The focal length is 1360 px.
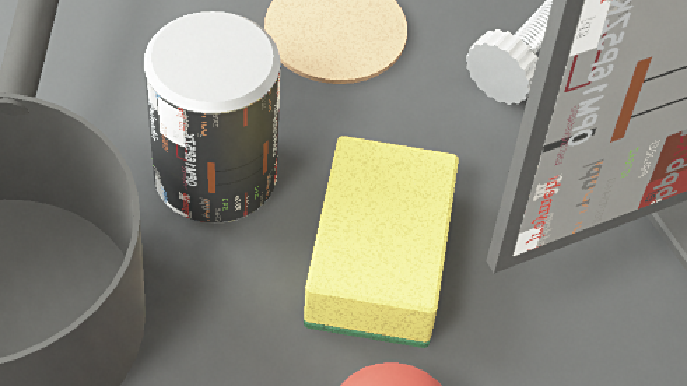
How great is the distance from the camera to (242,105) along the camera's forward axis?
28.53 inches

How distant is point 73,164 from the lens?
0.762 meters

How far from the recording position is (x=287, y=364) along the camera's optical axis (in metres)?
0.755

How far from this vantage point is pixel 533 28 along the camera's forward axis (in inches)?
34.33

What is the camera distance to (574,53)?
1.812ft

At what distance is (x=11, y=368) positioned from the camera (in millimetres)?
646

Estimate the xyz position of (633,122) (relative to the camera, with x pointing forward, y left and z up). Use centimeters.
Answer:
(61.9, -13.3, 3.2)

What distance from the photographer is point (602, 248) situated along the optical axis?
814mm

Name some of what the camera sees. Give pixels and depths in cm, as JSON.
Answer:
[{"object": "can", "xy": [213, 115], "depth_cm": 72.3}, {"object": "bolt", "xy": [508, 59], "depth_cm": 84.3}, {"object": "coaster", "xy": [336, 30], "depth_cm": 90.1}]

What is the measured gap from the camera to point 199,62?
73.6 centimetres
